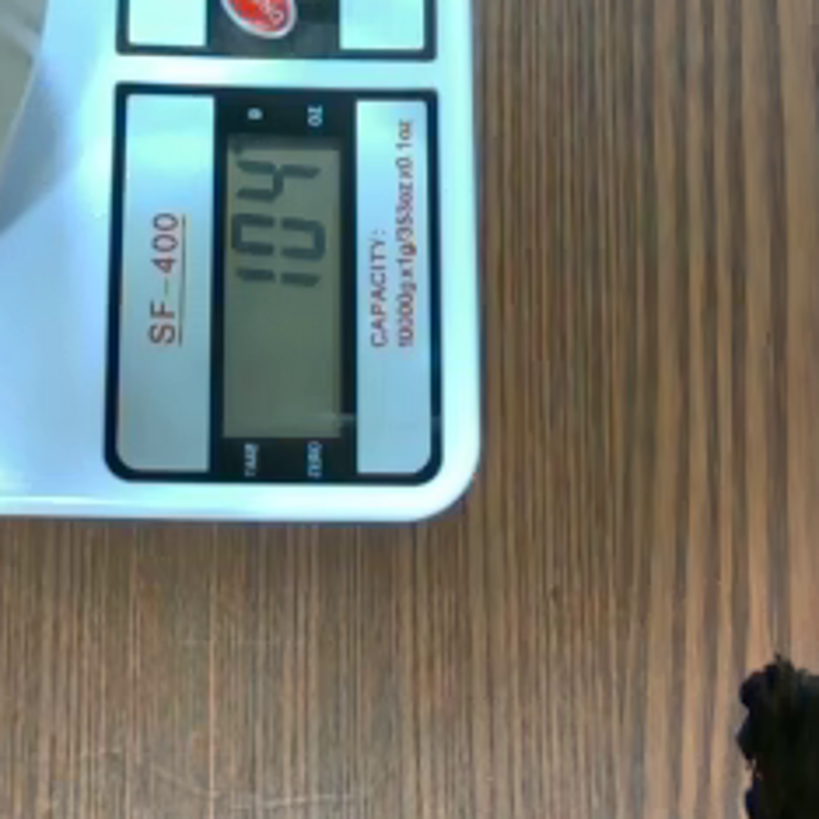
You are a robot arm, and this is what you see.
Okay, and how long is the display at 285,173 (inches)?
2.0 in

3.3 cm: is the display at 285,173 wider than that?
No

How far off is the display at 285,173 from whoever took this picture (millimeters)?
196 mm

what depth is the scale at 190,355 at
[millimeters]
191 mm

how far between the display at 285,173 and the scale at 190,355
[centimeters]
3.5 cm

